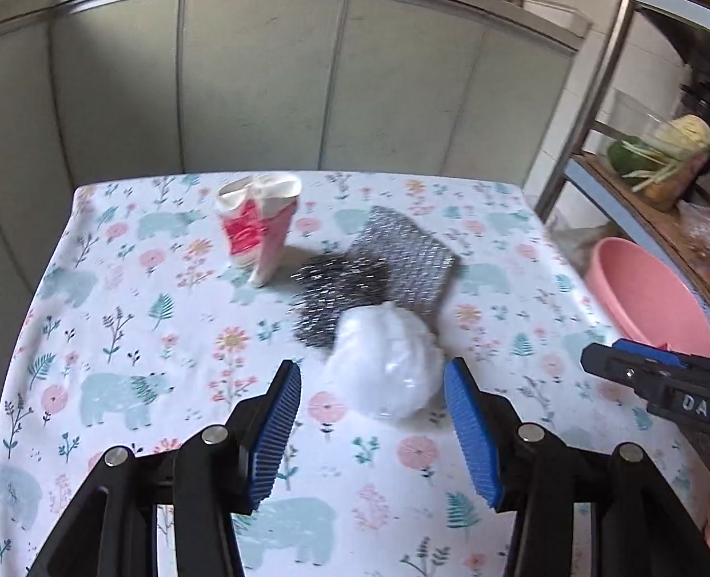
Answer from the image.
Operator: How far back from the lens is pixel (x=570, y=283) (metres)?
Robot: 0.304
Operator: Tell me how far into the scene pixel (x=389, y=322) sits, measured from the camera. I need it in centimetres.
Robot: 17.4
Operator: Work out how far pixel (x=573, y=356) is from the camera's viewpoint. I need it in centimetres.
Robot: 24.6
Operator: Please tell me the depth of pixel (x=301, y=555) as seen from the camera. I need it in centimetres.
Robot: 13.3
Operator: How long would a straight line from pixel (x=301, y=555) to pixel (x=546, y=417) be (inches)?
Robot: 7.0
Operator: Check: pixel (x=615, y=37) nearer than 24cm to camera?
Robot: no
